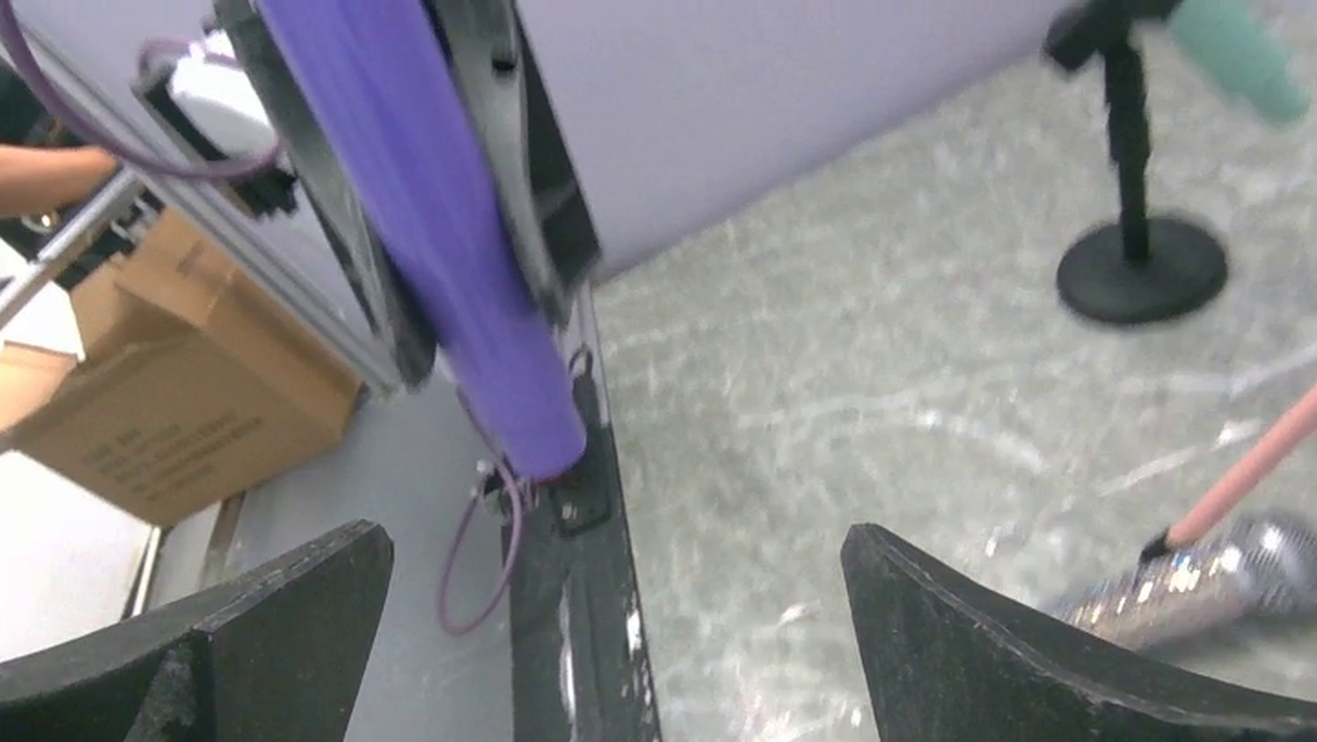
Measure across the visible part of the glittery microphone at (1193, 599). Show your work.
True span ≈ 4.4 cm
Opposite edges: (1182, 549), (1201, 632)
Span in pixels = sqrt((1201 - 1182)^2 + (632 - 549)^2) = 85 px
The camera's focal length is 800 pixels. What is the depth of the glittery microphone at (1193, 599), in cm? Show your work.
Distance from the camera = focal length * true span / span in pixels = 800 * 4.4 / 85 = 41.4 cm
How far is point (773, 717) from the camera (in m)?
0.525
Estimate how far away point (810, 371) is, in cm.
69.8
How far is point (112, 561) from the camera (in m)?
2.502
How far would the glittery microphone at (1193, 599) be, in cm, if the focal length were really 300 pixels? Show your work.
Distance from the camera = focal length * true span / span in pixels = 300 * 4.4 / 85 = 15.5 cm
